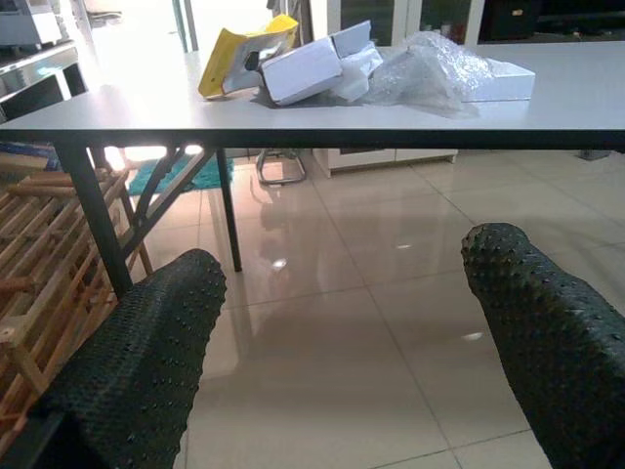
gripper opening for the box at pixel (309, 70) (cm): 5.8
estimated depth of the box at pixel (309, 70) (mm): 492
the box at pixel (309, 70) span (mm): 95
